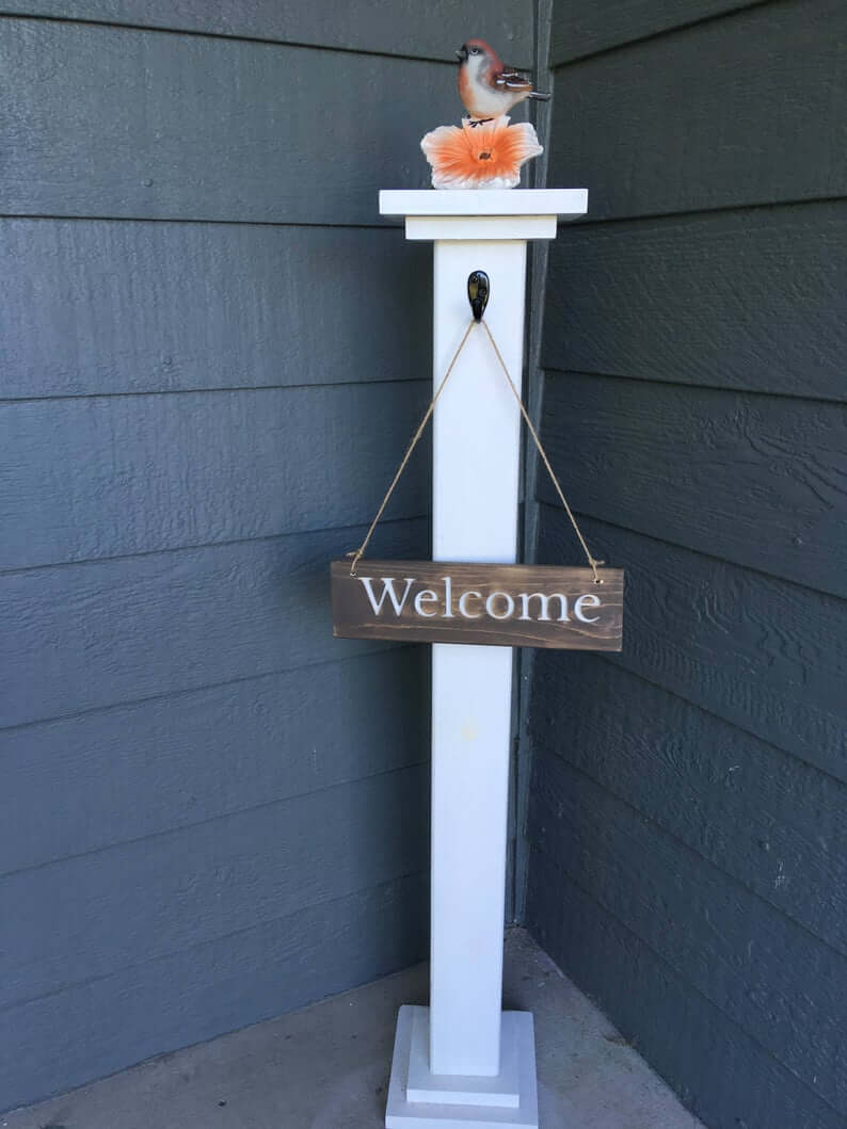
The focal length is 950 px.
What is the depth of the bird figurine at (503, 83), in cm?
114.3
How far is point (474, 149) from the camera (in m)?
1.160
